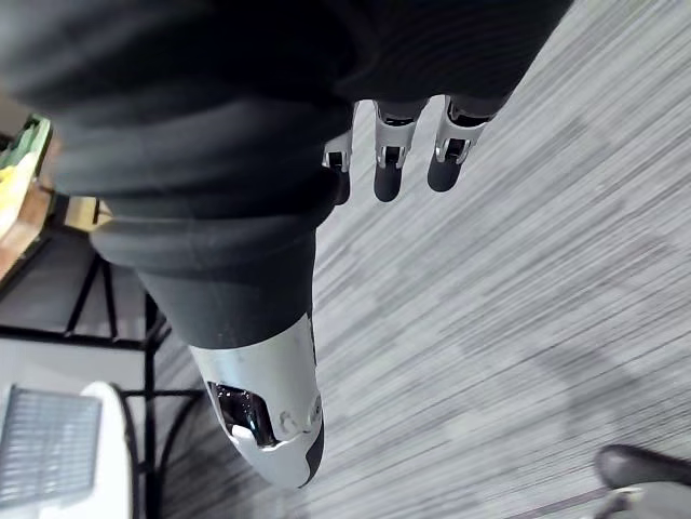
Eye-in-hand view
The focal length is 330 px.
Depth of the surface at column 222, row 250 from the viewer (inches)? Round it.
3

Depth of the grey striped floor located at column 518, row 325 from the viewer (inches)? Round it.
22

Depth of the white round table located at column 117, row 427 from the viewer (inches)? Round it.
30

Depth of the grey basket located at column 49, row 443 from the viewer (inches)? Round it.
28

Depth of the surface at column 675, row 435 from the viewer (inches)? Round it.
16

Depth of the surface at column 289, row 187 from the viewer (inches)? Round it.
3

